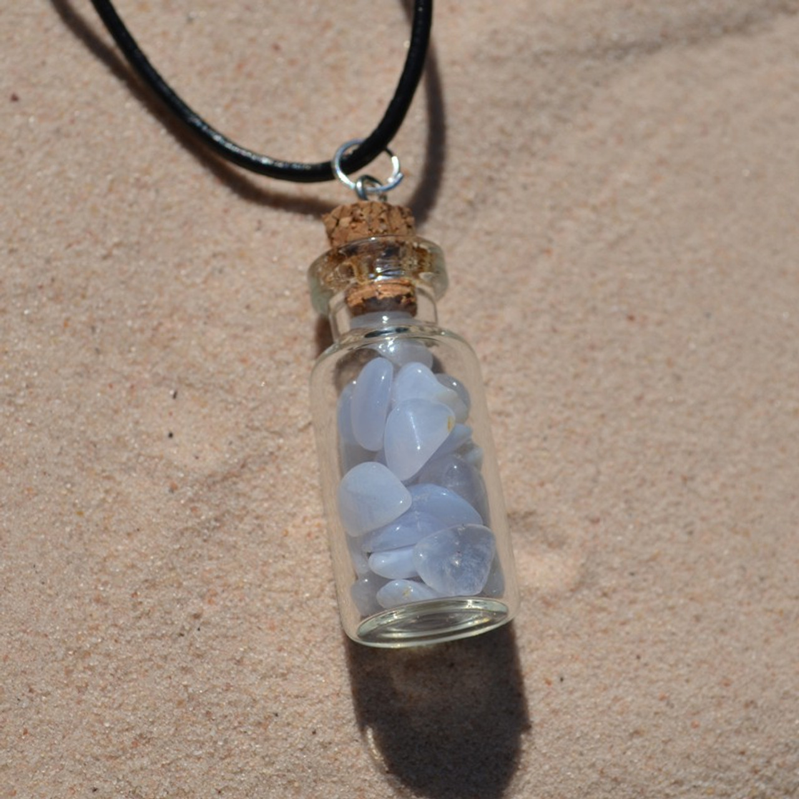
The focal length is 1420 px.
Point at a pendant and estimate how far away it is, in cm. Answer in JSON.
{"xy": [404, 444], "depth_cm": 11.8}
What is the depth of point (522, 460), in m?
0.135
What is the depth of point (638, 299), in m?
0.142
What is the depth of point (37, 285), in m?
0.131
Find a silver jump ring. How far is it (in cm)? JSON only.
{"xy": [366, 180], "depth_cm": 13.5}
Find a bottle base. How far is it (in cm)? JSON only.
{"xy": [433, 622], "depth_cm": 12.4}
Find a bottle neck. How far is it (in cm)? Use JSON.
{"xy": [379, 282], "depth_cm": 12.5}
